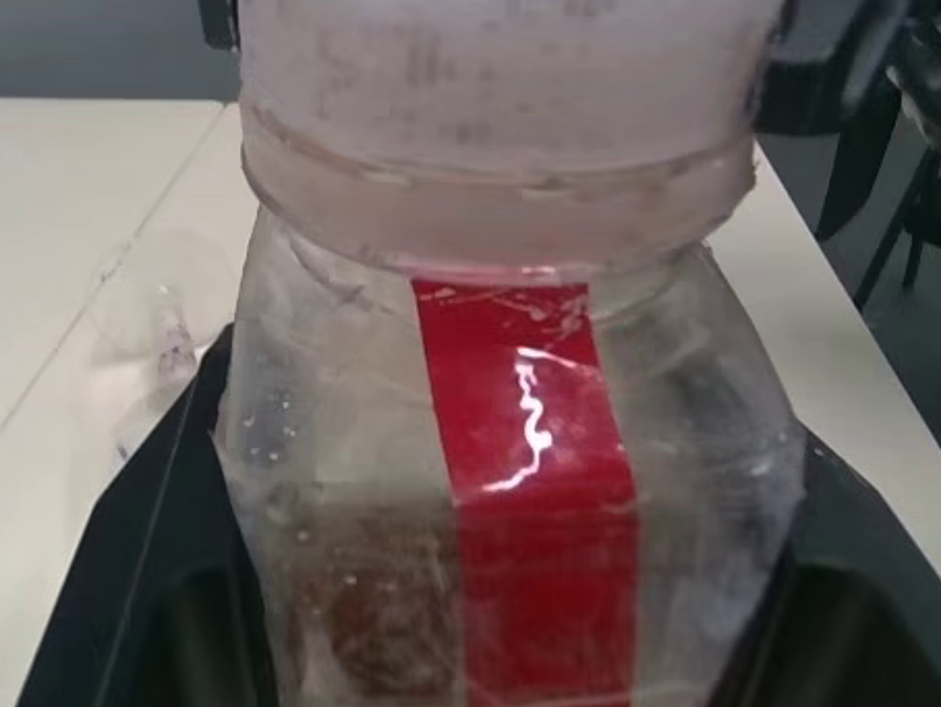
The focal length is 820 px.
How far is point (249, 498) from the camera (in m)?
0.061
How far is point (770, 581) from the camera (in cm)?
6.1
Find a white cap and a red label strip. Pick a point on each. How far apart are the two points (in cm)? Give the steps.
White cap: pixel (483, 67), depth ≈ 5.3 cm
Red label strip: pixel (535, 450), depth ≈ 5.7 cm
Gap across the image ≈ 2.6 cm
Depth gap = 5.7 − 5.3 = 0.4 cm
Straight-line distance = √(gap across the image² + depth gap²) = √(2.6² + 0.4²) = 2.6 cm
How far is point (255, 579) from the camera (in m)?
0.061
